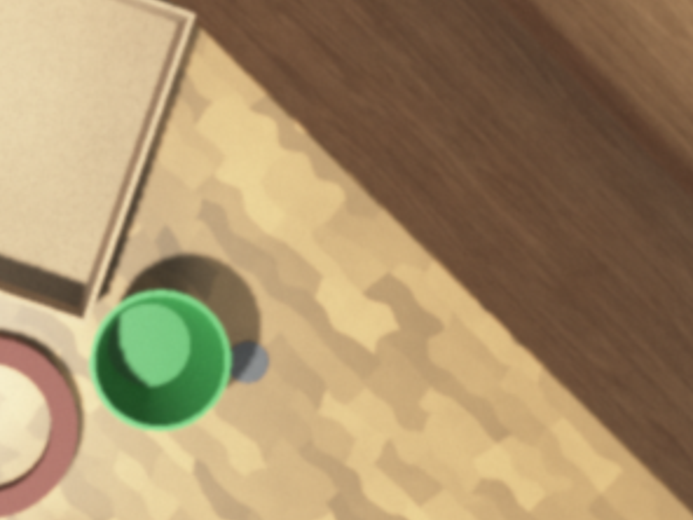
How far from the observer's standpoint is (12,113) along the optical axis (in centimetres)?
112.1

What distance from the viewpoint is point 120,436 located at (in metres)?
1.15

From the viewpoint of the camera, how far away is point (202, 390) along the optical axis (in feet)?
3.60

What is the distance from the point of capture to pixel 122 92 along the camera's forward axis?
1.13 m

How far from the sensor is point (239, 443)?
1163mm

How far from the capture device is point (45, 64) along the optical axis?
3.682 ft

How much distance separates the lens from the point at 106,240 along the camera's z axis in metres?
1.10
